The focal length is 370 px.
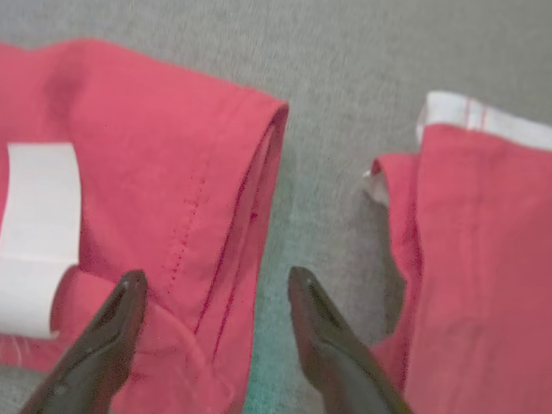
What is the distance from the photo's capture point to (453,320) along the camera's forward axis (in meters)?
0.093

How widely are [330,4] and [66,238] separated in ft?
0.550

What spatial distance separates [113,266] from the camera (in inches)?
4.20

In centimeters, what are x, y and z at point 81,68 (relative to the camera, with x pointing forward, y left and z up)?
(12.2, 6.6, 4.8)

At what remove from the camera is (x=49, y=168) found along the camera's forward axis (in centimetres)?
11.1

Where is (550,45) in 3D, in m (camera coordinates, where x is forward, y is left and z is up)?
(0.218, -0.139, 0.081)

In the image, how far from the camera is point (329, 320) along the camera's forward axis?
89 mm

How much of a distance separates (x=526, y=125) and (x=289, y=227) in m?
0.082

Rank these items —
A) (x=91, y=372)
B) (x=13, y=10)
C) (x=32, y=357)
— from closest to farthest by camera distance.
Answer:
(x=91, y=372), (x=32, y=357), (x=13, y=10)

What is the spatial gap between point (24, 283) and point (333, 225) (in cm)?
10.5

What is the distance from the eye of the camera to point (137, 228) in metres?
0.111

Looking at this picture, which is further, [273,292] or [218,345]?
[273,292]

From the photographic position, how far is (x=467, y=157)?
0.393 ft

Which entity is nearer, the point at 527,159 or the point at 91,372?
the point at 91,372

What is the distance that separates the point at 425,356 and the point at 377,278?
4.8 cm

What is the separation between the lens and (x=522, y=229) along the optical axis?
0.113m

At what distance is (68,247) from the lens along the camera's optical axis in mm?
102

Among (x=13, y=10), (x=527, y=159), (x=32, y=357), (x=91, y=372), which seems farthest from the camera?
(x=13, y=10)

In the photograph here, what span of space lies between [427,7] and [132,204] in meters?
0.184

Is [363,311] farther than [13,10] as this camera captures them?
No

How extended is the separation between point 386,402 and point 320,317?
0.026 meters

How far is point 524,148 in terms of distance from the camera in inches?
4.92

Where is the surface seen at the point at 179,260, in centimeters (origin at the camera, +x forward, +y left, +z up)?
(10.9, 2.9, -1.6)
